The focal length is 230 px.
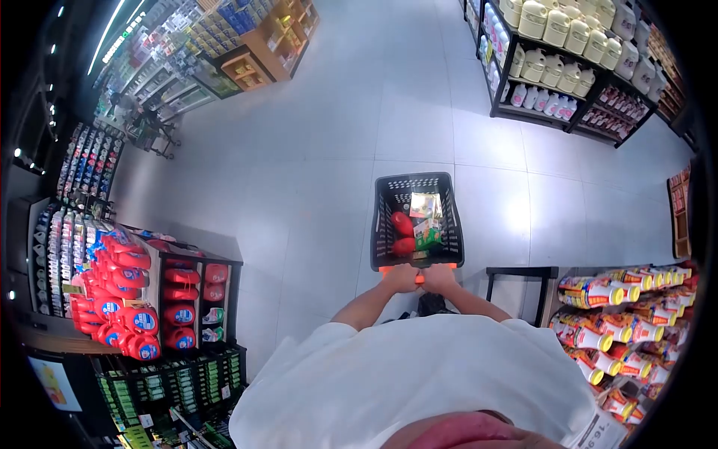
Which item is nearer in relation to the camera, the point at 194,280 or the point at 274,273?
the point at 194,280

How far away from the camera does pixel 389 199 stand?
127.6 centimetres

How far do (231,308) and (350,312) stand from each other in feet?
5.779

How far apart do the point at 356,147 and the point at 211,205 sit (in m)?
1.588

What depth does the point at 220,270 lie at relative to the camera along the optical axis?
162.3cm

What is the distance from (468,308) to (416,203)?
0.780 meters

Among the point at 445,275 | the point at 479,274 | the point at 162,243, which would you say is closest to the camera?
the point at 445,275

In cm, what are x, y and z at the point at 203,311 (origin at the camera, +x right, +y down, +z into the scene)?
(-116.1, 77.7, 140.8)

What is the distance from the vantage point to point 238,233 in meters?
1.892

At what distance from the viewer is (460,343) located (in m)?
0.269

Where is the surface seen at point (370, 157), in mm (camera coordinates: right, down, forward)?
(130, -402, 1706)

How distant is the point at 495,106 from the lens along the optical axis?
1.350 m

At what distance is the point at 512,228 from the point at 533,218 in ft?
0.591

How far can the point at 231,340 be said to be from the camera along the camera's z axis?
164.2cm

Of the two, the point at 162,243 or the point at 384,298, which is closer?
the point at 384,298

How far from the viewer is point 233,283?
1.723 meters

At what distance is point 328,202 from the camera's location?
5.726 ft

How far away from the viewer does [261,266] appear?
1741 mm

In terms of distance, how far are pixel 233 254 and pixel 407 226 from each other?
5.035 ft

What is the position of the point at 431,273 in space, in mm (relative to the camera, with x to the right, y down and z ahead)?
(225, 178, 620)

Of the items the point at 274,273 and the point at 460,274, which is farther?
the point at 274,273

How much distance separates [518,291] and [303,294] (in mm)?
1504

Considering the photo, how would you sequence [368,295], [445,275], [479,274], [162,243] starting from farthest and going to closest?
[162,243] → [479,274] → [445,275] → [368,295]
